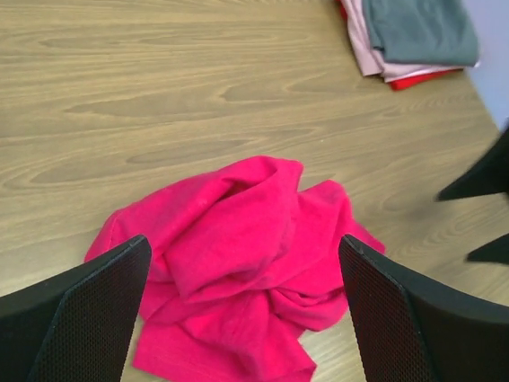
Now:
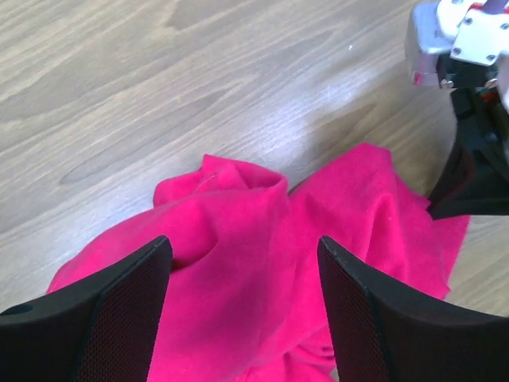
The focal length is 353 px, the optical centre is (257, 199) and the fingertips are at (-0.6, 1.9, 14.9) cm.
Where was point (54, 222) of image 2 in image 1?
[113, 184]
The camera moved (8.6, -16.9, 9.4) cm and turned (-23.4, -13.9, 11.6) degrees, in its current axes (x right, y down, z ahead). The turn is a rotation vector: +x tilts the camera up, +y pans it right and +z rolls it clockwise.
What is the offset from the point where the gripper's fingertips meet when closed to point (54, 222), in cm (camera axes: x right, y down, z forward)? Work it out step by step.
Same point in image 1: (113, 184)
Lens distortion: small
Without the rotation = (113, 184) rotated by (23.4, 13.9, -11.6) degrees = (183, 58)
Disparity in y = 58 - 222 = -164 px
Pixels from centre = 58 - 199 = -141 px
Depth = (focal length * move down - pixels from centre * move ahead) / disparity = (353 * (-16.9) - (-141) * 9.4) / (-164) = (-5965.7 - (-1325.4)) / (-164) = -4640.3 / (-164) = 28.3 cm
Right of the camera: about -16.5 cm
Down from the camera: about 1.9 cm
Offset = (right, down, depth) - fingertips = (-16.5, 1.9, 28.3) - (-0.6, 1.9, 14.9) = (-15.9, 0.0, 13.4) cm
Between the fingers? no
